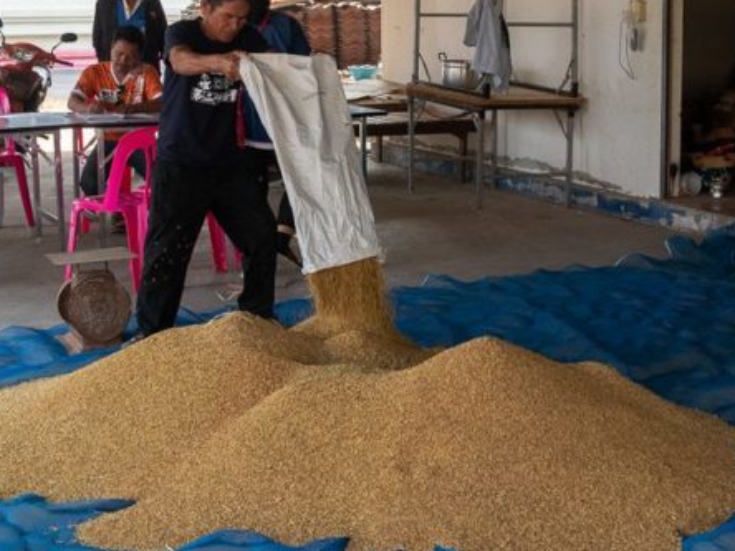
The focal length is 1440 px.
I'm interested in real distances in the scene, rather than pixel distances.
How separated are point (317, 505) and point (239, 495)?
0.20 meters

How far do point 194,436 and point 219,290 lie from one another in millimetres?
2678

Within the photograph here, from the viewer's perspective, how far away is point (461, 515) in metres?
3.41

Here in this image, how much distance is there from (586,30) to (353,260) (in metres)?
4.23

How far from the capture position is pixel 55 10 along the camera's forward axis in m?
17.5

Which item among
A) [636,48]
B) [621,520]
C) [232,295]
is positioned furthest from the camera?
[636,48]

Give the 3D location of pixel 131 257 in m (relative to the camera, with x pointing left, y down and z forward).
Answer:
(0.93, -0.07, 5.70)

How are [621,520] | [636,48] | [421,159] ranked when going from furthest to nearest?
[421,159]
[636,48]
[621,520]

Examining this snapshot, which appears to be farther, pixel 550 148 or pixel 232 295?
pixel 550 148

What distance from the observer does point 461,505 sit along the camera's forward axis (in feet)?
11.3

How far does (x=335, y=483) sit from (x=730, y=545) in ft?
3.16

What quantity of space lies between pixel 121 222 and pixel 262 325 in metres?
3.60

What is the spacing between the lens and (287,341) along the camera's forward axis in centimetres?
444

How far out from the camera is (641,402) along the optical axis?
13.5 ft

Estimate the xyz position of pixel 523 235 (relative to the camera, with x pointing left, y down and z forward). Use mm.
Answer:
(-850, -216, 7815)

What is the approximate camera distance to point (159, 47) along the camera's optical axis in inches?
340

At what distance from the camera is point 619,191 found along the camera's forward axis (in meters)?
8.51

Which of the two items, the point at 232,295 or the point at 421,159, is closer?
the point at 232,295

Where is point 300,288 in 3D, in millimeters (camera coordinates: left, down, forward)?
(304, 60, 6565)

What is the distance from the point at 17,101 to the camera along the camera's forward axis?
9403 mm

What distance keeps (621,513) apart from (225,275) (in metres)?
3.66

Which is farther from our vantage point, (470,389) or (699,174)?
(699,174)

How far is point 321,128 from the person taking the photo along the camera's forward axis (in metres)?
4.92
